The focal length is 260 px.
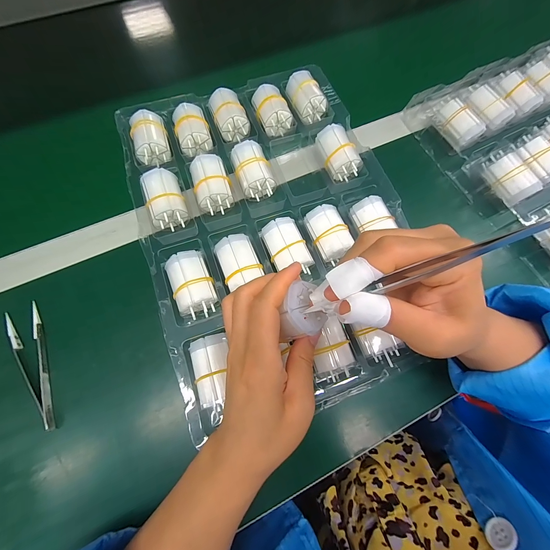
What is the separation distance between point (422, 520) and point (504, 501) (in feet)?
0.194

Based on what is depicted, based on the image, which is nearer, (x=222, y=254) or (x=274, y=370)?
(x=274, y=370)

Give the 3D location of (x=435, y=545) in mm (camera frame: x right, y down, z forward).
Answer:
(116, 195, 191)

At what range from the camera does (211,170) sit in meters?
0.291

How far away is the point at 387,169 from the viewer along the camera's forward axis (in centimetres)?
42.2

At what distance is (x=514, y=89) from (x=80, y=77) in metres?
1.418

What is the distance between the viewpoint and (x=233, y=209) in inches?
12.25

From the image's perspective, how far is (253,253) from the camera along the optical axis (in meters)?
0.274

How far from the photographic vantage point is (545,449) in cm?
21.9

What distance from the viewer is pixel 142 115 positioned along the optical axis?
32.1 centimetres

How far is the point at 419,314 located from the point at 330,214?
6.39 inches

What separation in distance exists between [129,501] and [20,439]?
171 millimetres

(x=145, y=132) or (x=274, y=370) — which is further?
(x=145, y=132)

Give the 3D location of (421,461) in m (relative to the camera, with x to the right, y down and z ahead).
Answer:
(0.132, 0.168, 0.238)

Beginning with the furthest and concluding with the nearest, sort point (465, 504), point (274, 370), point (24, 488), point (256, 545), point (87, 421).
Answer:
point (87, 421)
point (24, 488)
point (256, 545)
point (465, 504)
point (274, 370)

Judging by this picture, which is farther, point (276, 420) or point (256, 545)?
point (256, 545)

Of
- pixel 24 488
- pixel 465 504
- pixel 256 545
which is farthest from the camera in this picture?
pixel 24 488

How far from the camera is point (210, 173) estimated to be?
0.289 meters

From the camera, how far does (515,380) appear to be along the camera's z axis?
189mm

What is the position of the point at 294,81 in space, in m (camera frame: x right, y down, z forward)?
(0.026, -0.260, 0.355)

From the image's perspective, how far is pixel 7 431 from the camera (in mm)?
267

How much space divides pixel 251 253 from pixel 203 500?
0.645 feet

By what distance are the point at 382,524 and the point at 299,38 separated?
2.039m
